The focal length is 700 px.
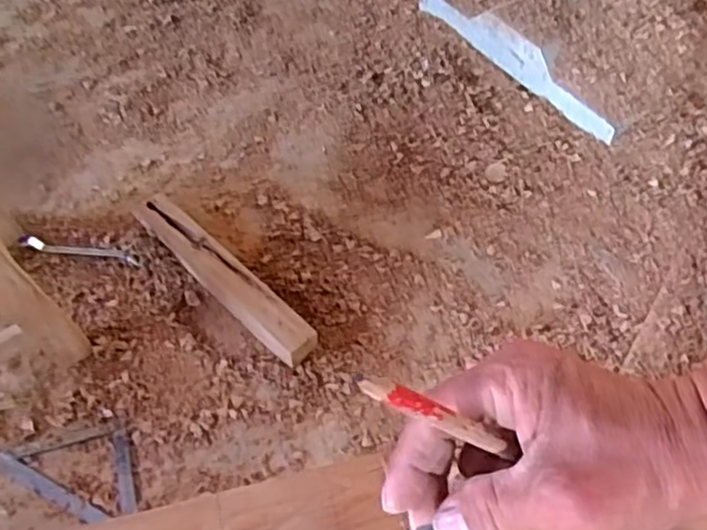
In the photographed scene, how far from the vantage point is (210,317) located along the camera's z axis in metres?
1.23

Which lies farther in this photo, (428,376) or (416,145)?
(416,145)

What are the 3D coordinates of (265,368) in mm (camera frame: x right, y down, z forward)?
(-146, 173, 1170)

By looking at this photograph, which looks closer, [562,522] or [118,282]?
[562,522]

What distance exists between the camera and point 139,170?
1.40 meters

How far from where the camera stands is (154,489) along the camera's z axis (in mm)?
1050

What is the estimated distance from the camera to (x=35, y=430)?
109.3 cm

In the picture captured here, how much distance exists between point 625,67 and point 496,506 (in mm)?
1351

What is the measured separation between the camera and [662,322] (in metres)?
1.23

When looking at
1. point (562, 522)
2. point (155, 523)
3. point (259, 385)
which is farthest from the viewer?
point (259, 385)

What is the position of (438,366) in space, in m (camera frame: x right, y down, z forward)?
(0.144, 0.171, 1.189)

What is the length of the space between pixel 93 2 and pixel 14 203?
0.59 m

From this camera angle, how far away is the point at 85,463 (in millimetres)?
1067

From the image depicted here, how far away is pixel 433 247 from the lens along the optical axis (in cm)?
134.8

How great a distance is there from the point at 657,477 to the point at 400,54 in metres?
1.48

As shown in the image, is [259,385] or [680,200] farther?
[680,200]

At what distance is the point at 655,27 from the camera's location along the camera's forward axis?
4.776 feet

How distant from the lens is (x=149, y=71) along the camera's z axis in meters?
1.56

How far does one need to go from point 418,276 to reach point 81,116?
2.583 ft

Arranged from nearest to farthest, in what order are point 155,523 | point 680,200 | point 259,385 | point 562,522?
point 562,522, point 155,523, point 259,385, point 680,200

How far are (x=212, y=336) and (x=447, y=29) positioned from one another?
92.1 cm

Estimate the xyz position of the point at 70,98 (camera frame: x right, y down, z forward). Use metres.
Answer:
(-0.602, -0.355, 1.497)

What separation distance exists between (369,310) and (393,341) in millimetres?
75
